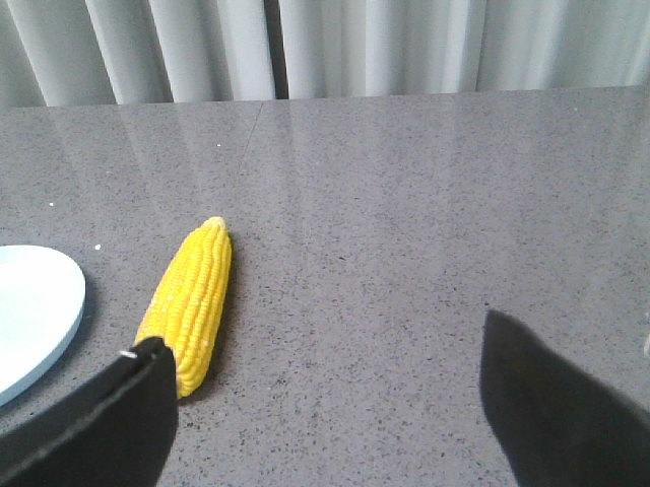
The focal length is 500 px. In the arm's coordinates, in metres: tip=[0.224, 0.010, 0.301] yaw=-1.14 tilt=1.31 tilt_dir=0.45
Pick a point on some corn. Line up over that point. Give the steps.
Corn: pixel (184, 314)
Spot straight below the gripper: below the picture
Error right in the picture: about -0.110 m
Error up in the picture: about 0.165 m
Picture right, in the arm's axes = (cos(yaw), sin(yaw)) = (cos(-1.14), sin(-1.14)) = (0.418, -0.909)
Picture up, in the arm's axes = (-sin(yaw), cos(yaw)) = (0.909, 0.418)
Move = error right * picture right + error up * picture up = -0.110 * (0.418, -0.909) + 0.165 * (0.909, 0.418) = (0.104, 0.169) m
Target = tip + move = (0.224, 0.010) + (0.104, 0.169) = (0.328, 0.179) m
Length of the move = sqrt(0.104^2 + 0.169^2) = 0.198 m
Already lined up (within 0.02 m)? 0.198 >= 0.02, so no
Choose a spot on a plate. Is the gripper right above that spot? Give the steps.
Plate: pixel (42, 281)
Spot straight below the gripper: below the picture
Error right in the picture: about -0.260 m
Error up in the picture: about 0.247 m
Picture right, in the arm's axes = (cos(yaw), sin(yaw)) = (cos(-1.14), sin(-1.14)) = (0.418, -0.909)
Picture up, in the arm's axes = (-sin(yaw), cos(yaw)) = (0.909, 0.418)
Move = error right * picture right + error up * picture up = -0.260 * (0.418, -0.909) + 0.247 * (0.909, 0.418) = (0.116, 0.340) m
Target = tip + move = (0.224, 0.010) + (0.116, 0.340) = (0.340, 0.350) m
Length of the move = sqrt(0.116^2 + 0.340^2) = 0.359 m
Lined up (within 0.02 m)? 0.359 >= 0.02, so no
